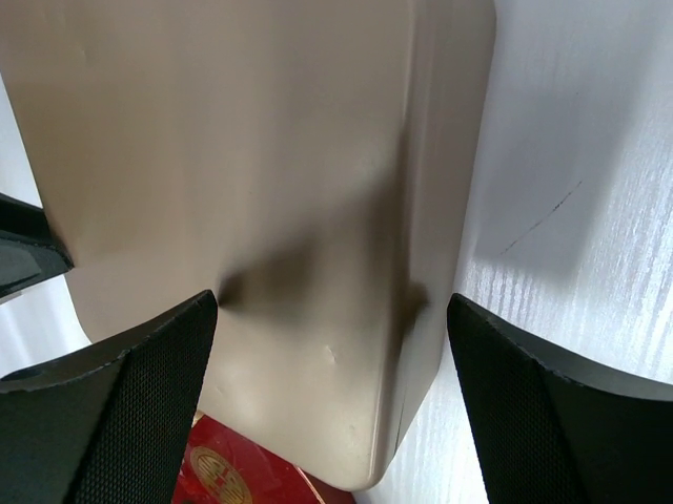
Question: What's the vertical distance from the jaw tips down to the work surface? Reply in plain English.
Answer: The tips are 4.6 cm up.

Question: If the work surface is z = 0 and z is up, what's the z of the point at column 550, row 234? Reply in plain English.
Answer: It's 0.0 cm up.

